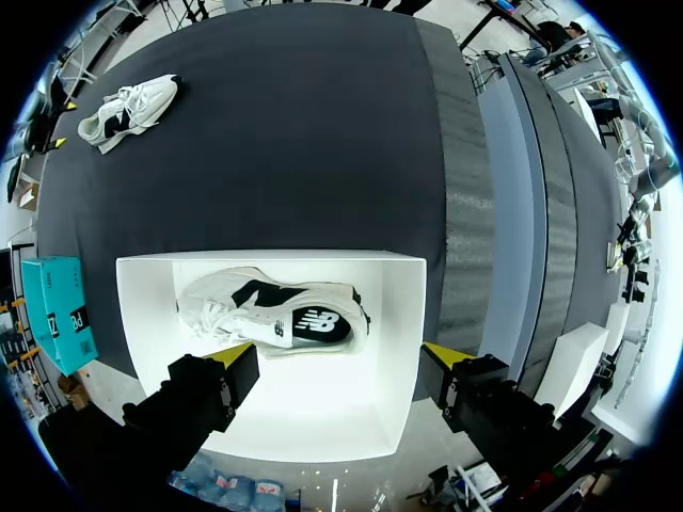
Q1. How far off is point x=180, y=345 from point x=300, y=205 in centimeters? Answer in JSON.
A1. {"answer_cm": 33.7}

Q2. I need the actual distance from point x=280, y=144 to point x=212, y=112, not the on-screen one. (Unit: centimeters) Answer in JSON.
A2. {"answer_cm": 16.3}

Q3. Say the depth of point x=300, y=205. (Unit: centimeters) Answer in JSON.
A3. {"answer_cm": 33.6}

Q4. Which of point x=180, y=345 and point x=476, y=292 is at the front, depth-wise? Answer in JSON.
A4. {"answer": "point x=180, y=345"}

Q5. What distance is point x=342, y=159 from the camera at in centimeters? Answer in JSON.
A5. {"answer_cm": 33.6}

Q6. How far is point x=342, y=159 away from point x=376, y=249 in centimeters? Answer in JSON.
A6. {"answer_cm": 15.5}

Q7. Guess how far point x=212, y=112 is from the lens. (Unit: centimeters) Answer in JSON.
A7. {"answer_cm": 30.0}

